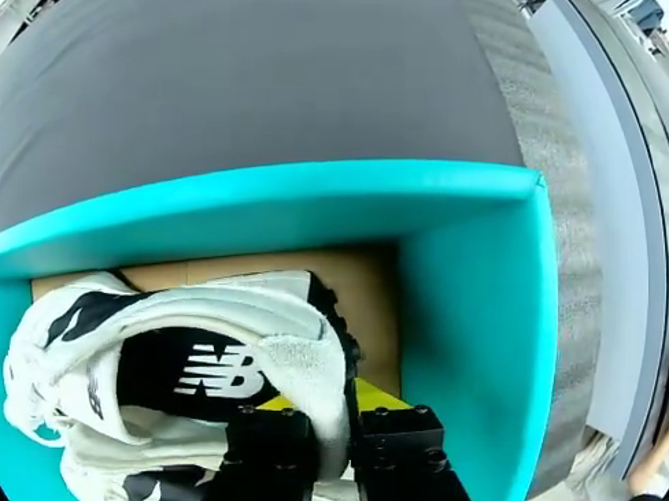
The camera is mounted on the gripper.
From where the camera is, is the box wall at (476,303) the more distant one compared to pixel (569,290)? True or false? false
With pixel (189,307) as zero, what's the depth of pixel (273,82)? My estimate is 10.6 cm.
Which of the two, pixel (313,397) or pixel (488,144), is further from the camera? My answer is pixel (488,144).
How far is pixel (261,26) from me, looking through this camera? Close to 21.2 cm.
